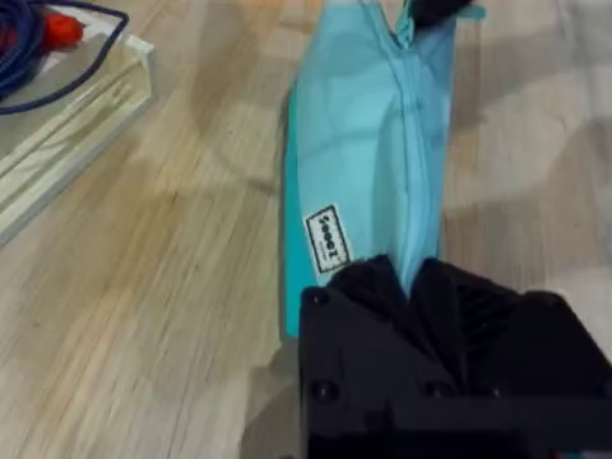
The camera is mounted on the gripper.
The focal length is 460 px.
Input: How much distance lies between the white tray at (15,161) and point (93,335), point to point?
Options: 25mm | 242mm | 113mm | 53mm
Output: 113mm
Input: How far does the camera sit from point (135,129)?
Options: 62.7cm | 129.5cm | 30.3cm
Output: 30.3cm
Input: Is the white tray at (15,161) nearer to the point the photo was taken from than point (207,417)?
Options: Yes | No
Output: No
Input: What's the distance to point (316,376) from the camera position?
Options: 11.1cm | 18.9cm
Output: 11.1cm
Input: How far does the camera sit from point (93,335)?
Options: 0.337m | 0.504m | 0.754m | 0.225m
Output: 0.225m
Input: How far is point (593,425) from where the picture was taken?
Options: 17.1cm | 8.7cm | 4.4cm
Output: 8.7cm
